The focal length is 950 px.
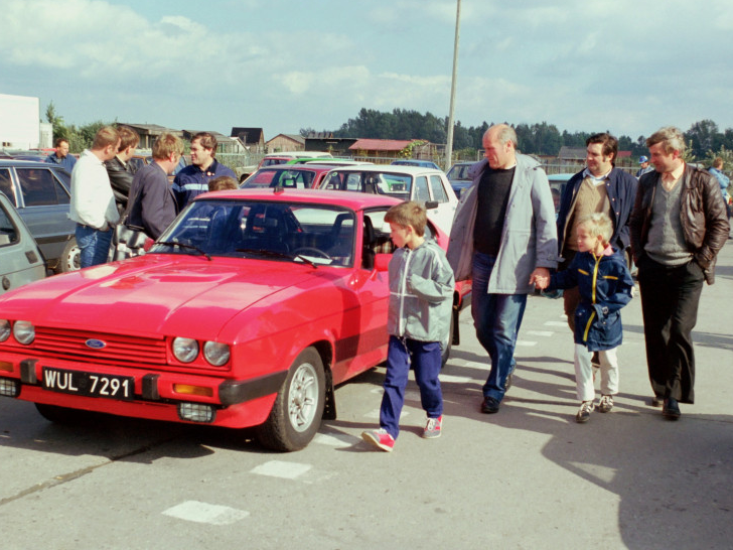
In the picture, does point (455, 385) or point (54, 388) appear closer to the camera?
point (54, 388)

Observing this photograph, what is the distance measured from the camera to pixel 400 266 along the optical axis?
5939mm

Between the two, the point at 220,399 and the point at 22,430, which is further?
the point at 22,430

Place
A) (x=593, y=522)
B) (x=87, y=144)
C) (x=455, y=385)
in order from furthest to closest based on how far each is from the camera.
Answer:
(x=87, y=144)
(x=455, y=385)
(x=593, y=522)

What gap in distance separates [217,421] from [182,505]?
502 millimetres

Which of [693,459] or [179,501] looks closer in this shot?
[179,501]

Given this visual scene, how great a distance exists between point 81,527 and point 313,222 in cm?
285

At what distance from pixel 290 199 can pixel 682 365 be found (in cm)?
303

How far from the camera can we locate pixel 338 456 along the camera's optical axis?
5.75 meters

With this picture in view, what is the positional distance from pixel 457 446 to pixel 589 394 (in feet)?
4.03

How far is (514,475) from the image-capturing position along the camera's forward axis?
216 inches

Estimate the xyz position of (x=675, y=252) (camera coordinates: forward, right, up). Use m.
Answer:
(6.46, 2.12, 0.16)

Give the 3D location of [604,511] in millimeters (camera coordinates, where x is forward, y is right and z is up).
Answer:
(4912, 1251, -1240)

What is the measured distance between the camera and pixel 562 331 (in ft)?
34.4

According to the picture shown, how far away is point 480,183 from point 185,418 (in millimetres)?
2873

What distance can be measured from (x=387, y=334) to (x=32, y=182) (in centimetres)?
691

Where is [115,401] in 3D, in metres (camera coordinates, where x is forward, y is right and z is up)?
(5.29, -1.39, -0.70)

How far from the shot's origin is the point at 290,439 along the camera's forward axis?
566cm

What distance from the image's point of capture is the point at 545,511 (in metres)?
4.90

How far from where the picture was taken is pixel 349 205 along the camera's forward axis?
22.0ft

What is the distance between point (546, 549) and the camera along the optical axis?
4.39 meters

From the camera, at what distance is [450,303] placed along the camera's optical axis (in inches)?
234

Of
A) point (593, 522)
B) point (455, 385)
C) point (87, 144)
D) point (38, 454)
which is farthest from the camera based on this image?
point (87, 144)
